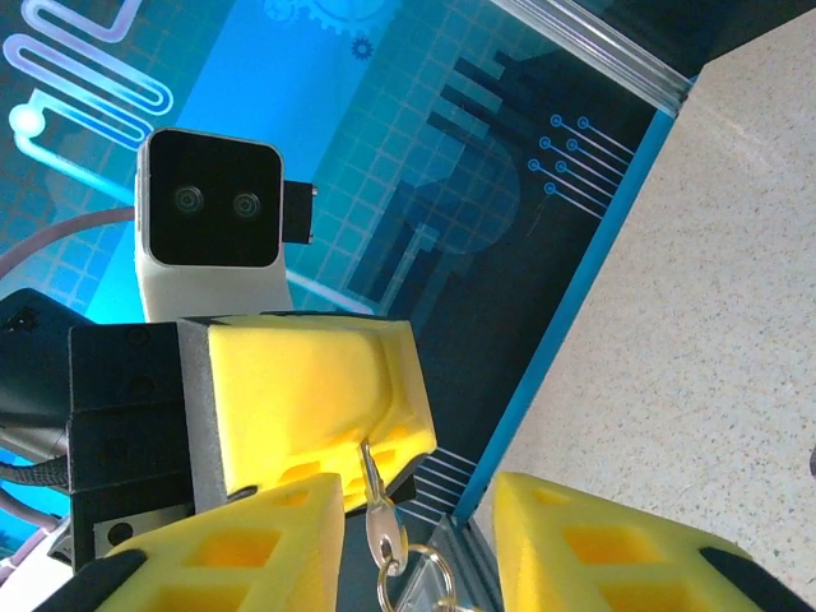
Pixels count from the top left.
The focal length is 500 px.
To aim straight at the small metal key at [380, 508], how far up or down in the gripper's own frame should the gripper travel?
0.5 cm down
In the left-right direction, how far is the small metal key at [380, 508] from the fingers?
0.7 cm left
